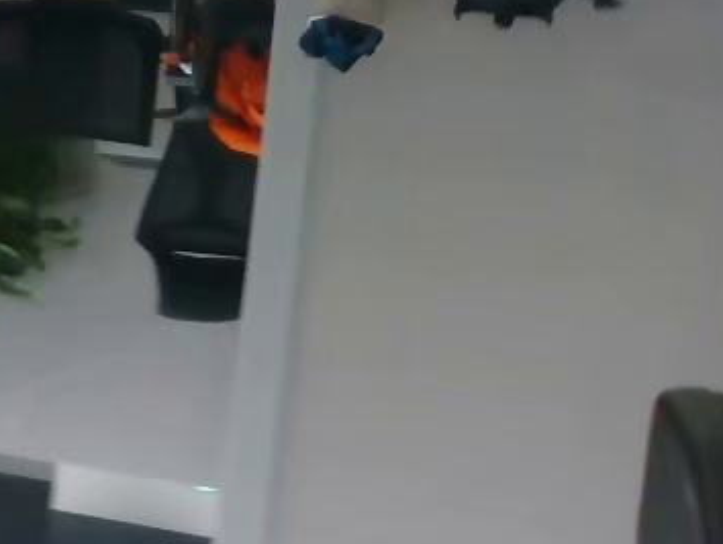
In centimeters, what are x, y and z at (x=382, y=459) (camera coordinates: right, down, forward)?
(2.7, 23.5, 159.3)

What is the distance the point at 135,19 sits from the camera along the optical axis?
335.3 cm

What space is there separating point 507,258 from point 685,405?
4.720 ft

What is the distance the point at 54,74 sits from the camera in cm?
339.3

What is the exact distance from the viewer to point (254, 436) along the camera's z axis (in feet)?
5.41

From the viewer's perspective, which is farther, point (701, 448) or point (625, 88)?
point (625, 88)

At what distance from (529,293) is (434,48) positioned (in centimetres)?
33.5

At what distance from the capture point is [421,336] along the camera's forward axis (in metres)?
1.58

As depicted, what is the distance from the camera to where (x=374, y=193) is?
5.287 feet

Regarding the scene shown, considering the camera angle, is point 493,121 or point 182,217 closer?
point 493,121

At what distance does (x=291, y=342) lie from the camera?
5.382 ft

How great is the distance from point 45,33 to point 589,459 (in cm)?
236.0

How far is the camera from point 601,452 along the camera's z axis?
1.51m

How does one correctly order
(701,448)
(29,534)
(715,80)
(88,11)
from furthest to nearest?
(29,534) → (88,11) → (715,80) → (701,448)

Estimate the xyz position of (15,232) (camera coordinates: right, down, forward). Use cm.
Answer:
(-140.6, -16.2, 505.0)

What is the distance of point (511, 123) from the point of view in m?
1.55

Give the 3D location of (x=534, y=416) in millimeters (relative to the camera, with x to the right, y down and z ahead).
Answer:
(208, 174, 1535)

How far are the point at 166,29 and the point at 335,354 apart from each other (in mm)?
2071

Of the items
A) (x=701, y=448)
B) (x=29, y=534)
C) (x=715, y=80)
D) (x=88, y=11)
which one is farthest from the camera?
(x=29, y=534)

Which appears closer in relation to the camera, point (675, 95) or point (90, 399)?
point (675, 95)

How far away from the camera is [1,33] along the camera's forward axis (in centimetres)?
341.3

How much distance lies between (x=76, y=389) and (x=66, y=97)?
6.012 feet

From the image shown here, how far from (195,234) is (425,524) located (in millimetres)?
2223
